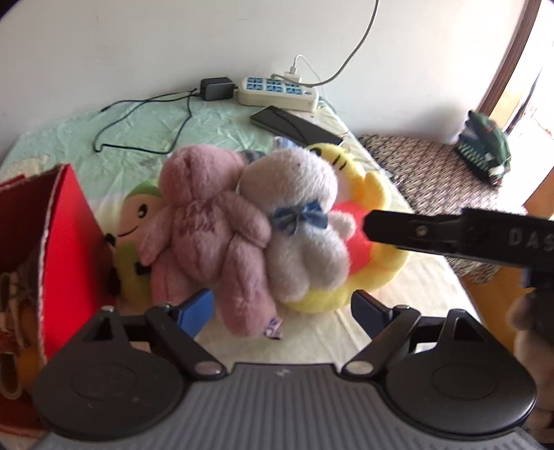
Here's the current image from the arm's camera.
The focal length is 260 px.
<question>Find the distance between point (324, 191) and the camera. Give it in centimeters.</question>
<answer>~18.0 cm.</answer>
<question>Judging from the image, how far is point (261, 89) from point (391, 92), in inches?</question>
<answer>~18.4 in.</answer>
